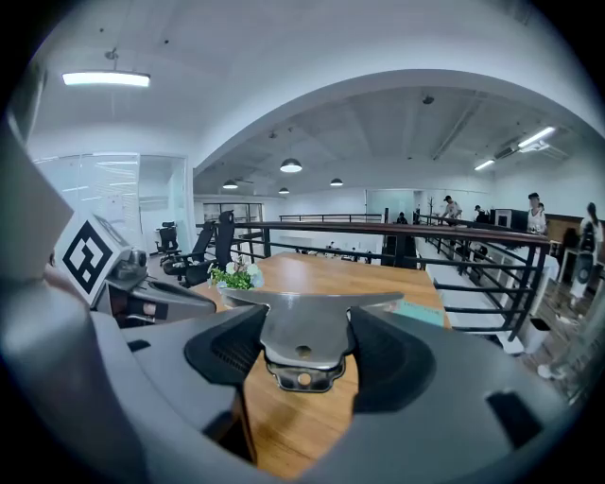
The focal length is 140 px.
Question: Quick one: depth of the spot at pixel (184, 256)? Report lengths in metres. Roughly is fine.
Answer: 1.47

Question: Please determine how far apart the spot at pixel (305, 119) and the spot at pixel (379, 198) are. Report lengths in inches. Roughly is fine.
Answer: 156

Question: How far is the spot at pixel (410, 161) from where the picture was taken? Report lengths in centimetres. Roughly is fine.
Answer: 400

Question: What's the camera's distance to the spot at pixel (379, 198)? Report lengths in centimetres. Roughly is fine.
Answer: 518

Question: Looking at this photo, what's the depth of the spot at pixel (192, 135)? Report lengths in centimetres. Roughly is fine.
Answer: 197

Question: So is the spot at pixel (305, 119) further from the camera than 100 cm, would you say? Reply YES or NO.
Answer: YES

